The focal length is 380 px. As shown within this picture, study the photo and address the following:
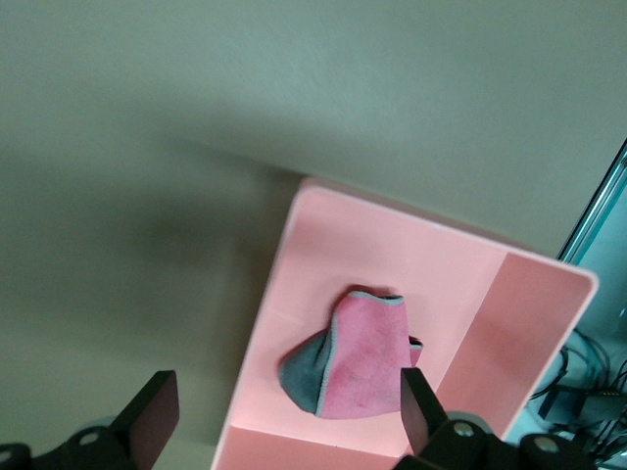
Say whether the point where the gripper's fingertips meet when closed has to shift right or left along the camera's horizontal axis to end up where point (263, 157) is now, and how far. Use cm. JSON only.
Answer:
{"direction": "left", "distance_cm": 3.7}

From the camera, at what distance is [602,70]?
33.4 centimetres

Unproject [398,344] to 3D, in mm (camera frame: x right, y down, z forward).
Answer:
(89, 116, 408)

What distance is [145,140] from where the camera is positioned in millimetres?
329

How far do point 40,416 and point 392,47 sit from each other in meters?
0.53

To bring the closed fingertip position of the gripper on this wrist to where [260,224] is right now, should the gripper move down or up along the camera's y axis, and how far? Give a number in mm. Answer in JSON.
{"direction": "up", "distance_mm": 71}

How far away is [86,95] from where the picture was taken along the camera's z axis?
0.31 meters

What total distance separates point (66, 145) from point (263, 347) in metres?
0.27

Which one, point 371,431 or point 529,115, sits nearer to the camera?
point 529,115

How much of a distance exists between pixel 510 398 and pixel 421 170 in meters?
0.22

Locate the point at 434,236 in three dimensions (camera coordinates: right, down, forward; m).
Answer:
(0.117, 0.000, 0.375)

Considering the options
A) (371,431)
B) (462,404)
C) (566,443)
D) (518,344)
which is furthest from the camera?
(371,431)

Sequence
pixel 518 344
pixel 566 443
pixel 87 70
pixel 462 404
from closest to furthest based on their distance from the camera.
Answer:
pixel 566 443, pixel 87 70, pixel 518 344, pixel 462 404

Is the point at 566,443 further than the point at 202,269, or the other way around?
the point at 202,269

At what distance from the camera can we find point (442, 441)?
10.0 centimetres

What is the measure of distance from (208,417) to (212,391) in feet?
0.13

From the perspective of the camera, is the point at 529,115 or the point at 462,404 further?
the point at 462,404

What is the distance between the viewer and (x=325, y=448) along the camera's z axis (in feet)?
1.48

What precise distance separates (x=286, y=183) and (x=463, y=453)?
0.28m

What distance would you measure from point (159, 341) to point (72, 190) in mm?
171

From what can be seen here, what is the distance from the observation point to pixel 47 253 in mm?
355

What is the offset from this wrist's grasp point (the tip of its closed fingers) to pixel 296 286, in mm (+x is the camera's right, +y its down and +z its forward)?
(-9, -9, 219)

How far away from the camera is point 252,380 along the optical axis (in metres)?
0.42

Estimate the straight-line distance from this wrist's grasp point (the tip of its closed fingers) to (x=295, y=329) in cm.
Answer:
24.0

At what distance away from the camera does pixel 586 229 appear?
1.259ft

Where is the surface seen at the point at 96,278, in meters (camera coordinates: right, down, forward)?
(-0.215, 0.041, 0.368)

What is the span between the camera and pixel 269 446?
1.406 ft
